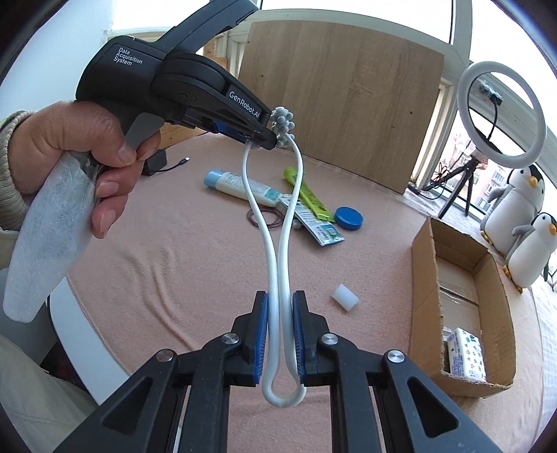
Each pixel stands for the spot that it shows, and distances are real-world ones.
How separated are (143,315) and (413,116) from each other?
0.617m

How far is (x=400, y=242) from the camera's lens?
0.330 metres

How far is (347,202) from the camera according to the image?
0.395m

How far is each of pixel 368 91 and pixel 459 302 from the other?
0.482 m

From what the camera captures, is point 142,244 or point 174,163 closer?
point 142,244

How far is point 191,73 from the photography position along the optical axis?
0.070 m

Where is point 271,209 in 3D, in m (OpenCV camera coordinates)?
(-0.012, -0.053, 0.347)

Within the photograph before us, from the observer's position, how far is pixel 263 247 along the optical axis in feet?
0.945

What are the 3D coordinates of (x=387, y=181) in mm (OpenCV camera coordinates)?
(269, -149, 470)

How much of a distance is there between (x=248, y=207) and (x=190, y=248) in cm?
12.2

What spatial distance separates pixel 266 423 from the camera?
0.138 metres

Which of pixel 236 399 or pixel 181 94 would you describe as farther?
pixel 236 399

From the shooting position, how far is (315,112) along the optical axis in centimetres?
47.4

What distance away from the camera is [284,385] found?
6.55 inches

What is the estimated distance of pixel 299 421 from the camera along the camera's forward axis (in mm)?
141

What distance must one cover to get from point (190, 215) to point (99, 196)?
0.231 metres

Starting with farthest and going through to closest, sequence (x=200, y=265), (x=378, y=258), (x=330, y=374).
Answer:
(x=378, y=258) > (x=200, y=265) > (x=330, y=374)
